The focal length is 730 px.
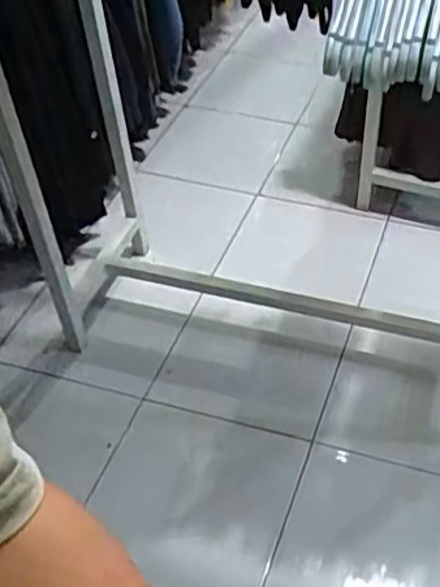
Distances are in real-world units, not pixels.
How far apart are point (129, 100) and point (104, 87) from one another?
64 millimetres

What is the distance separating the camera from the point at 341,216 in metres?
2.054

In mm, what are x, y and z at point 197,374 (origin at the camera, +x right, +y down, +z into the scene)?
(-51, 191, 1719)

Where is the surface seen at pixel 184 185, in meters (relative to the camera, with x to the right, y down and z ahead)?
(-0.106, -0.333, 2.307)

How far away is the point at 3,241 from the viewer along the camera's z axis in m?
1.718

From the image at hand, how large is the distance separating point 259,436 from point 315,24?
88.3cm

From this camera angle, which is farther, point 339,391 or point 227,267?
point 227,267

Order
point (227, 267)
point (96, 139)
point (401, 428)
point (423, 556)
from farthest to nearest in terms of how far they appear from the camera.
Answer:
point (227, 267)
point (96, 139)
point (401, 428)
point (423, 556)

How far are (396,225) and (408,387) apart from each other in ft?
2.012

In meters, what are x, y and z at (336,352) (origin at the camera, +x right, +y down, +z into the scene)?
(0.278, 0.140, 1.709)

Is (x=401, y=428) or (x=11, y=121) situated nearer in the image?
(x=11, y=121)

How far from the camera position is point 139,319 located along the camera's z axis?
1828mm

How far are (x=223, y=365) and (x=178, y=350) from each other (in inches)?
4.71

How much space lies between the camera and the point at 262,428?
62.70 inches

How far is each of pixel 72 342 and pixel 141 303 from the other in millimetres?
194

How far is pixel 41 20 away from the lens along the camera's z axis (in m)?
1.689

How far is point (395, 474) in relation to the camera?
1514mm

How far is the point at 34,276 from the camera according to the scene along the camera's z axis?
1.747 meters

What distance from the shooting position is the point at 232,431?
1606 mm

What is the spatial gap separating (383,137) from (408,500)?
3.059ft

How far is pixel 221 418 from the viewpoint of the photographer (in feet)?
5.357

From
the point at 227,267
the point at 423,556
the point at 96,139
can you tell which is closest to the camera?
the point at 423,556
